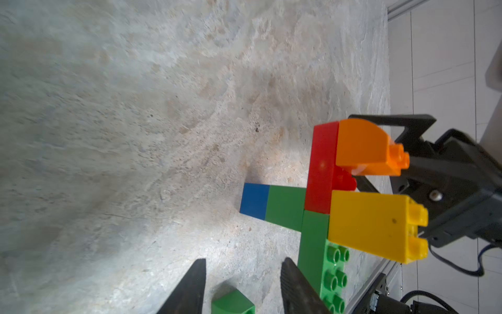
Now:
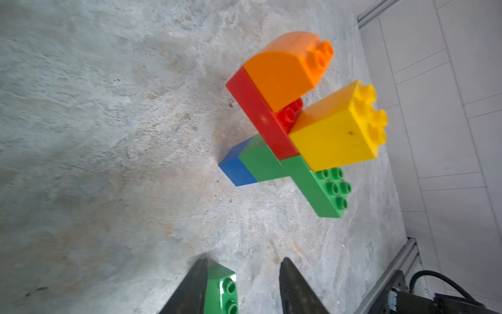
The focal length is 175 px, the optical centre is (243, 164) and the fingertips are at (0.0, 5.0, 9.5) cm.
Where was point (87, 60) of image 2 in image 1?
[121, 96]
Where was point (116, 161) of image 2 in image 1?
[150, 204]
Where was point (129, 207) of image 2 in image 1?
[162, 248]
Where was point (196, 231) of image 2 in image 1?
[219, 262]
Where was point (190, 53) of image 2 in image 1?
[221, 74]
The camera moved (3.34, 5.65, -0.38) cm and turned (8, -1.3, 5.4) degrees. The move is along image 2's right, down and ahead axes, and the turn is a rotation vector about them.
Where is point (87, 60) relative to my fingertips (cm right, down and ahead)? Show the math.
Match in image 1: (121, 96)
Lens distortion: small
Corrected for the turn = (121, 96) rotated by (-8, 1.3, -5.4) degrees = (127, 134)
Shift in y = 134 - 60 = 74 px
Pixels from centre = 134 - 164 = -30 px
Depth = (focal length * move down - pixels from centre * move ahead) / shift = (175 * 5.65 - (-30) * (-0.38)) / 74 = (988.75 - 11.4) / 74 = 977.35 / 74 = 13.2 cm
Right of the camera ≈ -11.7 cm
Down from the camera ≈ -7.4 cm
From the fingertips = (right, down, depth) - fingertips = (-11.7, -7.4, 13.2) - (0.0, 5.0, 9.5) = (-11.7, -12.4, 3.7) cm
Between the fingers? no
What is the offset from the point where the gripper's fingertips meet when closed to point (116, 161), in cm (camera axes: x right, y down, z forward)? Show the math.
Match in image 1: (150, 204)
Lens distortion: small
Corrected for the turn = (150, 204) rotated by (-8, 1.3, -5.4) degrees = (156, 239)
Shift in y = 239 - 161 = 78 px
Pixels from centre = 239 - 164 = 75 px
Depth = (focal length * move down - pixels from centre * move ahead) / shift = (175 * 5.65 - 75 * (-0.38)) / 78 = (988.75 - (-28.5)) / 78 = 1017.25 / 78 = 13.0 cm
Right of the camera = (x - centre x) * depth / focal length = (116 - 243) * 13.0 / 175 = -9.4 cm
Down from the camera = (y - centre y) * depth / focal length = (161 - 164) * 13.0 / 175 = -0.2 cm
From the fingertips = (right, down, depth) - fingertips = (-9.4, -0.2, 13.0) - (0.0, 5.0, 9.5) = (-9.4, -5.2, 3.5) cm
Between the fingers? no
